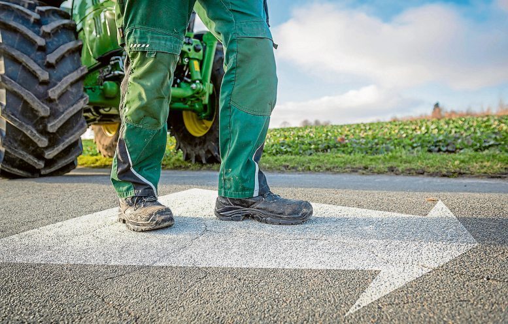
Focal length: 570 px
[request] depth from camera for the work boot @ (263,209)
Answer in feet. Number only.
[reply] 6.4
[request] Can I get the width of the work boot @ (263,209)? Answer in feet. Number only.
[reply] 0.3
[request] Actual length of the boot sole @ (257,216), please. Answer in feet. Number only.
[reply] 1.1
[request] Need the work boot @ (263,209)'s length. Answer in feet. Number only.
[reply] 1.1
[request] For this photo, is the boot sole @ (257,216) or the black tire @ (211,137) closer to the camera?
[reply] boot sole
